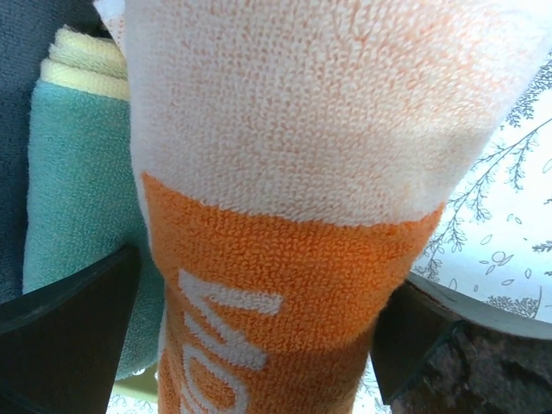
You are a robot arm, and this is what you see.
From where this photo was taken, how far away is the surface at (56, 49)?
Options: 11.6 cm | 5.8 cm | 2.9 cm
11.6 cm
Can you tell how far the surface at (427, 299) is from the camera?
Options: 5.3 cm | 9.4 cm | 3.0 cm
9.4 cm
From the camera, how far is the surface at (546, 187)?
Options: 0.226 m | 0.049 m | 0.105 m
0.226 m
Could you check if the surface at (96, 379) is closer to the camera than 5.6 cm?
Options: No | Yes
No
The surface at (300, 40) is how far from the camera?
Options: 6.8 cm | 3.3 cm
6.8 cm
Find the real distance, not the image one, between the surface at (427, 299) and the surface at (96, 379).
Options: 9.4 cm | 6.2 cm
9.4 cm
